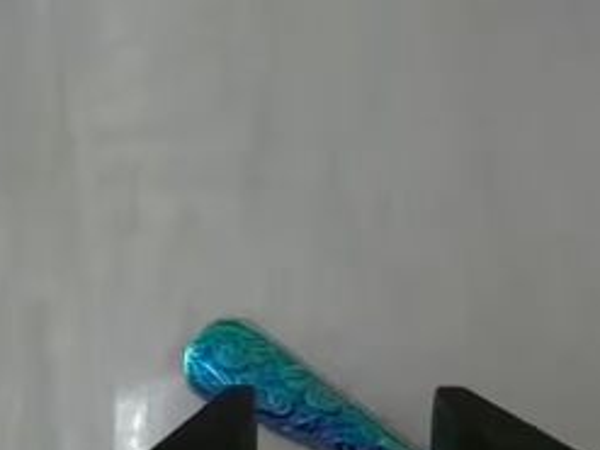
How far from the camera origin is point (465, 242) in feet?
0.623

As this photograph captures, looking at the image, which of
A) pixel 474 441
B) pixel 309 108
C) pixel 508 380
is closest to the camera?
pixel 474 441

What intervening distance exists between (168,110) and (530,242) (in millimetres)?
95

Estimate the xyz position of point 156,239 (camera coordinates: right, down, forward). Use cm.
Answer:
(-3.6, 0.4, 19.3)

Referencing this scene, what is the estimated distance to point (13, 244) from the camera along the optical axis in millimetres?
195

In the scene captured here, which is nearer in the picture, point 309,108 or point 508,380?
point 508,380

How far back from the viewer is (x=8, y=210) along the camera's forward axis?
0.648 feet

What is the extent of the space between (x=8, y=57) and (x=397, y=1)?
0.103m

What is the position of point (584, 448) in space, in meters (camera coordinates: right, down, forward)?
(0.064, 0.050, 0.175)

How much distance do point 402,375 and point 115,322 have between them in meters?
0.070

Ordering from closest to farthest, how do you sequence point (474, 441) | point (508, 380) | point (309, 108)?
point (474, 441) → point (508, 380) → point (309, 108)

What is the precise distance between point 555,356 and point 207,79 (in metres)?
0.109

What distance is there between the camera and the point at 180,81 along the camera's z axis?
0.673ft

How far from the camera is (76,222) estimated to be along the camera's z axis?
196 mm

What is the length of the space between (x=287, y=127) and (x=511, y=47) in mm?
60

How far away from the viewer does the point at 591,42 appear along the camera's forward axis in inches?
7.98

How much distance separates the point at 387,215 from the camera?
193 millimetres

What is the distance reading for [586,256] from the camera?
18.7 cm

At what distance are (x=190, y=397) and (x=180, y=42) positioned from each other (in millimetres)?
92

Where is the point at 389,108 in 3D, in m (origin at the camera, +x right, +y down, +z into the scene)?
(0.022, -0.029, 0.200)

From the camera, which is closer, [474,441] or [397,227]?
[474,441]

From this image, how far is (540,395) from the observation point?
17.9 cm

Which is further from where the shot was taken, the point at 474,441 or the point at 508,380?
the point at 508,380
